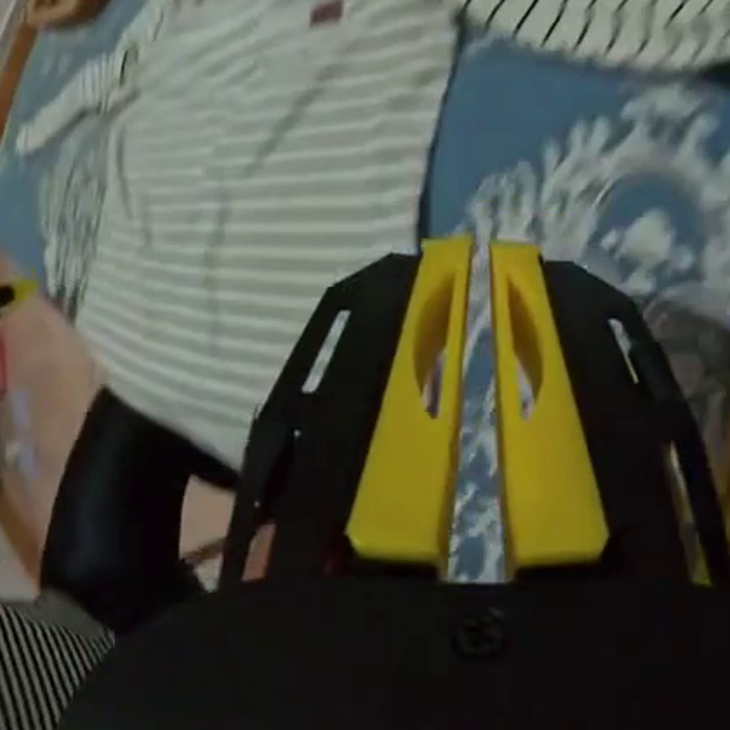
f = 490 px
Input: I want to know how far the spot at pixel x=171, y=471 is from the camera. Use millimeters.
Output: 783
Input: In this photo, does the spot at pixel x=176, y=244 lie less than 400 mm from the point the shot was taken from?
Output: No.
Input: What's the camera's distance to the spot at pixel x=624, y=132 in millimeters?
Output: 344
Input: Less than 500 mm between the lens and the spot at pixel x=65, y=195?
Output: No.
Input: The spot at pixel x=689, y=379 and the spot at pixel x=343, y=94: which of them is farther from the lens?
Output: spot at pixel x=343, y=94
Input: Quick one: depth of the spot at pixel x=179, y=411 in millimeters?
Output: 666
Input: dist the spot at pixel x=179, y=411 to the spot at pixel x=176, y=244 in millimeters?
Output: 230
